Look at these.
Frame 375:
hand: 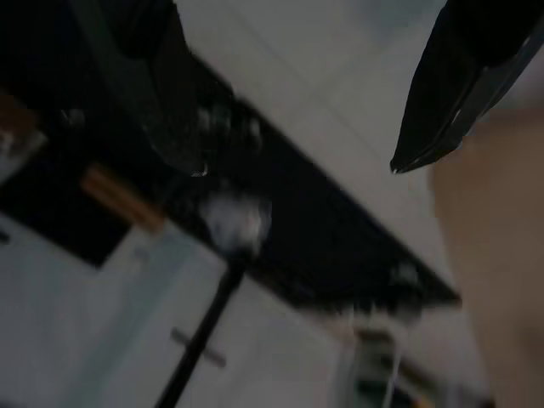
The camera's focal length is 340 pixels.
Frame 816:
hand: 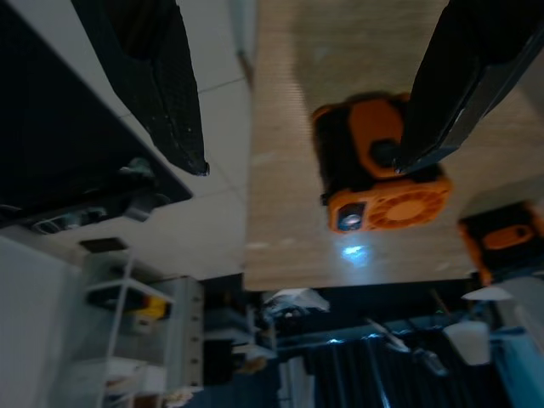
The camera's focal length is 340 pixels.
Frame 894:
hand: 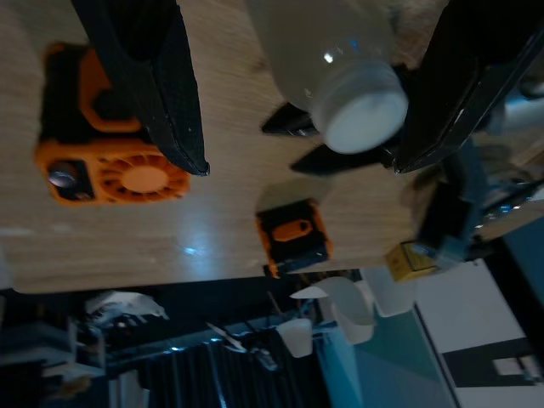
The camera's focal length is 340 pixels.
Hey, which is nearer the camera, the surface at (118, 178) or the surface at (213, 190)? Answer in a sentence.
Looking at the surface at (118, 178) and the surface at (213, 190), the camera sits closer to the surface at (118, 178).
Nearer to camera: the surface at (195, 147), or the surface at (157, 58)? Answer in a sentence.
Comparing the surface at (195, 147) with the surface at (157, 58), the nearer to the camera is the surface at (157, 58).
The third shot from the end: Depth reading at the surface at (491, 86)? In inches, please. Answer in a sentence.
In camera coordinates, the surface at (491, 86) has a depth of 2.7 inches.
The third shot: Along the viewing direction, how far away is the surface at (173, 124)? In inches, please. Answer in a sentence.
The surface at (173, 124) sits 3.1 inches from the camera.
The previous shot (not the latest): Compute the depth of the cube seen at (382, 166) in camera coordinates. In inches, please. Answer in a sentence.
Looking through the camera, the cube seen at (382, 166) is about 8.0 inches away.
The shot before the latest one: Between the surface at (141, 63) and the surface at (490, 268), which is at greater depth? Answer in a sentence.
Of the surface at (141, 63) and the surface at (490, 268), the one farther from the camera is the surface at (490, 268).
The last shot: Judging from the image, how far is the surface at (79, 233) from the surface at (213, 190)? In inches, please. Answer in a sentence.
The surface at (79, 233) and the surface at (213, 190) are 6.5 inches apart.
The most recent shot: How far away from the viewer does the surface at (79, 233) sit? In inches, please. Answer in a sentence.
The distance from the camera to the surface at (79, 233) is 15.1 inches.
